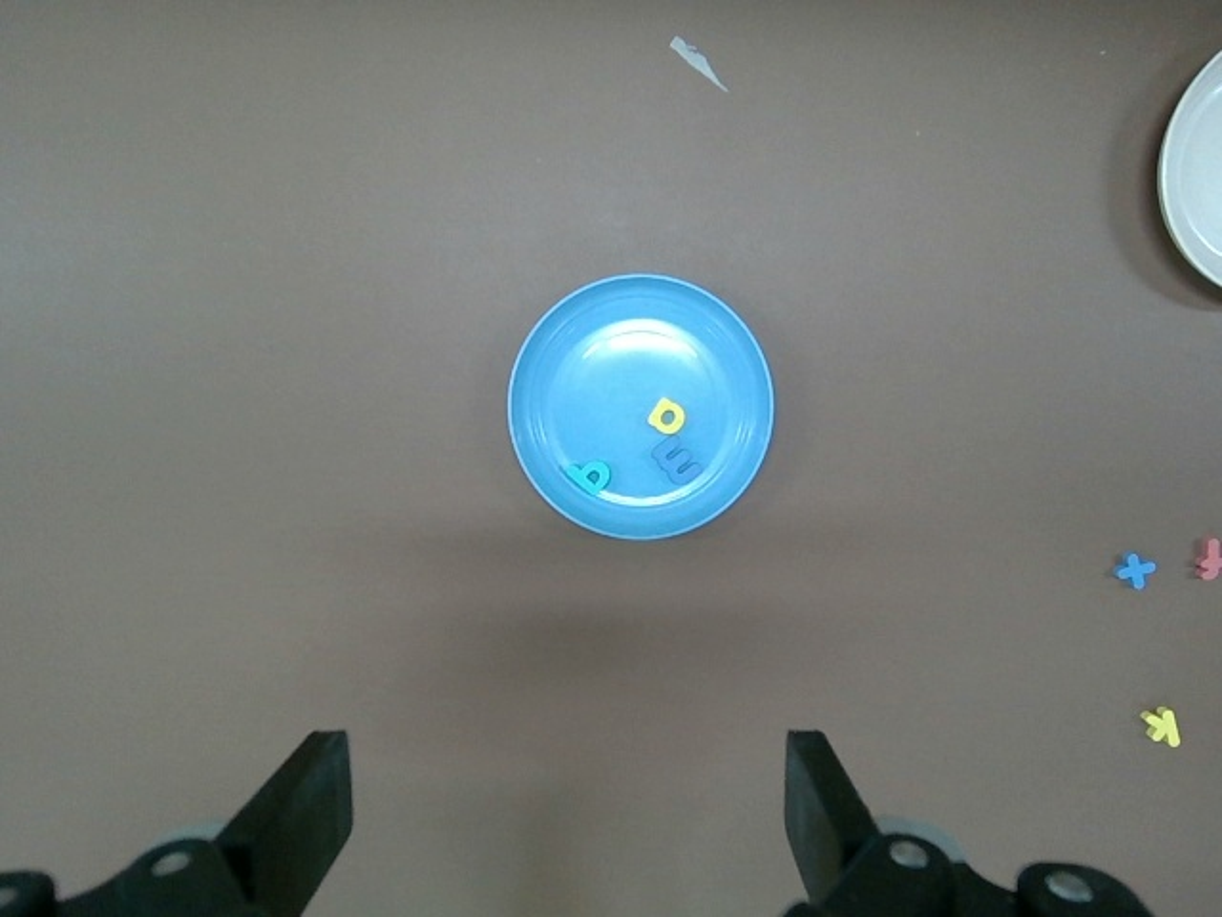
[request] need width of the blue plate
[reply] 20 centimetres.
